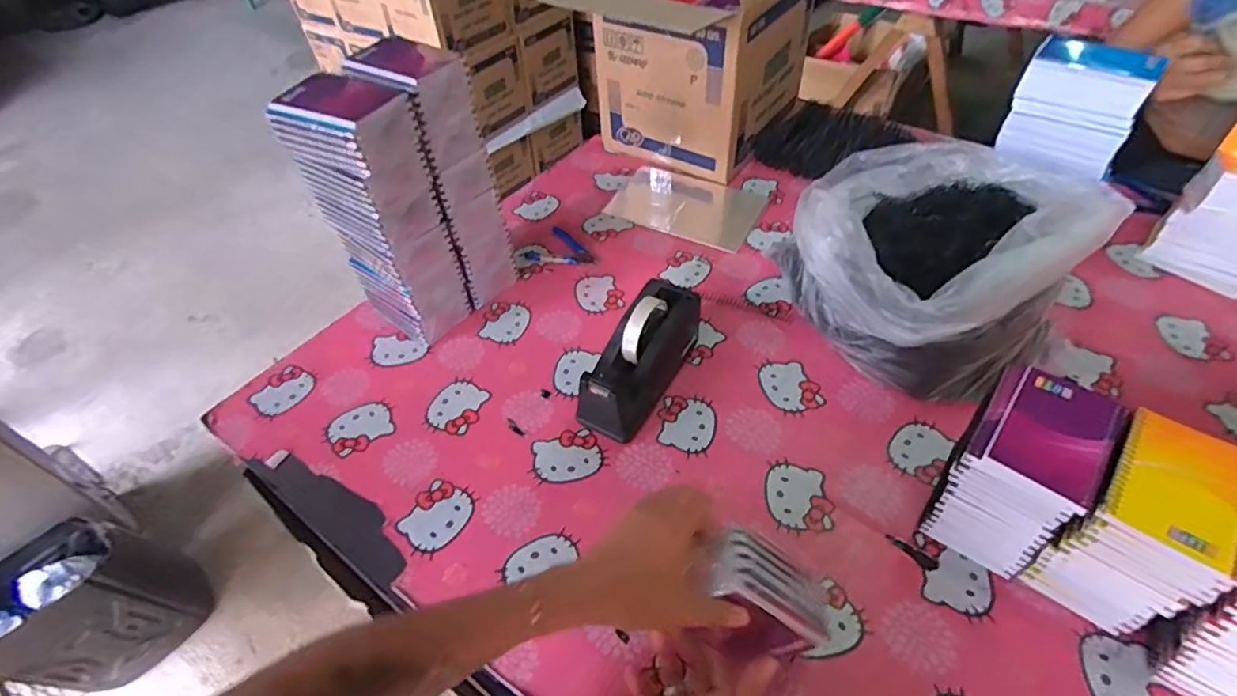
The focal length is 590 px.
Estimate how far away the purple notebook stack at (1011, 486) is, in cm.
57.4
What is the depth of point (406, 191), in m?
0.716
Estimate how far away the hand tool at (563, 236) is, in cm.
95.6
